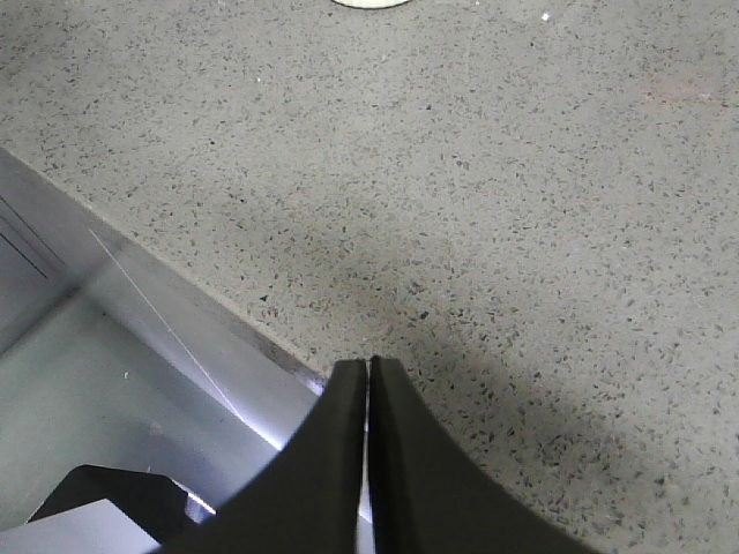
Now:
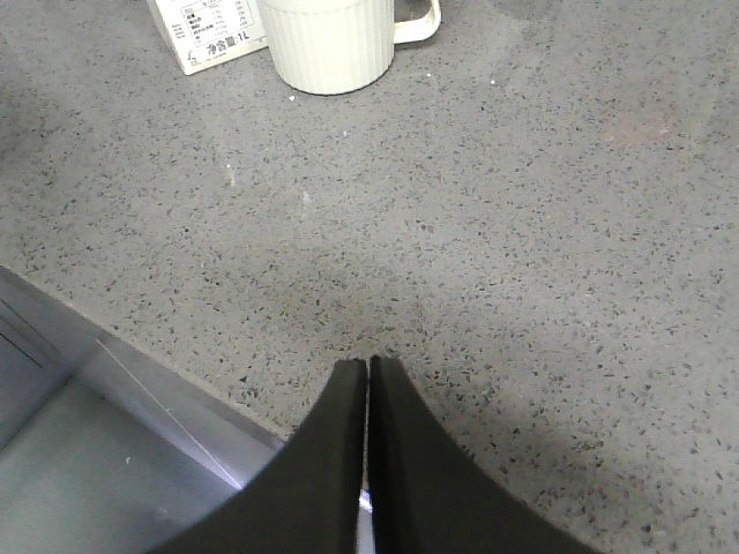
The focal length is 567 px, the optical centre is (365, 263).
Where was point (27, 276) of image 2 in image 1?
[45, 173]
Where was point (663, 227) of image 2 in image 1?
[709, 186]
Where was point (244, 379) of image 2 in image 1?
[264, 298]
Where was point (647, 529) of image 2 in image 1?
[660, 482]
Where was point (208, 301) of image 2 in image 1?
[231, 217]
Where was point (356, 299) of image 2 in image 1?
[383, 230]
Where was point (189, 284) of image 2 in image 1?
[213, 198]
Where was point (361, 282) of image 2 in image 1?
[391, 213]
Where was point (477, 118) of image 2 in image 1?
[525, 54]
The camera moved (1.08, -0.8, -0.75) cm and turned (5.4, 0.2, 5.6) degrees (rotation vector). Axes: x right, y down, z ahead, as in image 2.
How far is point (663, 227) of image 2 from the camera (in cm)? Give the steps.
Match in image 1: (709, 186)
Lens distortion: small
Corrected for the turn = (709, 186) rotated by (-5.4, -0.2, -5.6) degrees = (696, 207)
Parallax in x = 696 - 663 = 33 px
Pixels from centre = 696 - 365 = 331 px
Depth = (focal length × move right - pixels from centre × move ahead) / parallax = (567 × 1.08 - 331 × (-0.75)) / 33 = (612.36 - (-248.25)) / 33 = 860.61 / 33 = 26.1 cm
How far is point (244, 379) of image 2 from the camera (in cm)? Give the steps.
Match in image 1: (264, 298)
Lens distortion: small
Corrected for the turn = (264, 298) rotated by (-5.4, -0.2, -5.6) degrees = (267, 362)
Parallax in x = 267 - 244 = 23 px
Pixels from centre = 267 - 365 = -98 px
Depth = (focal length × move right - pixels from centre × move ahead) / parallax = (567 × 1.08 - (-98) × (-0.75)) / 23 = (612.36 - 73.5) / 23 = 538.86 / 23 = 23.4 cm
